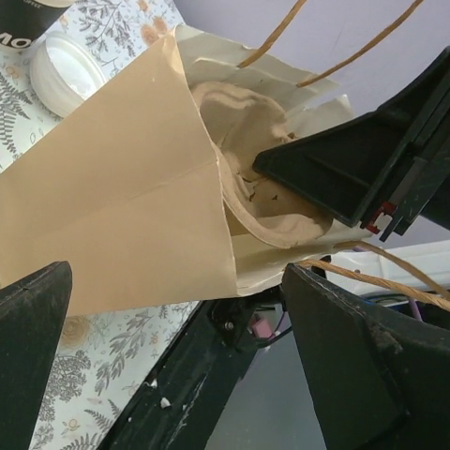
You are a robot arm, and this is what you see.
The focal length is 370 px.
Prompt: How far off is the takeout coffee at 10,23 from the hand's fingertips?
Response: 333 millimeters.

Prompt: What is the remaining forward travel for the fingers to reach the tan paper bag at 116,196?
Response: 49 millimeters.

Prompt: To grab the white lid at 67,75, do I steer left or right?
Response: Left.

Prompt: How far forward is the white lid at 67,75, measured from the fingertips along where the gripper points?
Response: 309 millimeters.

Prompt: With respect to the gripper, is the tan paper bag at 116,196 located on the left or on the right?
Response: Left.

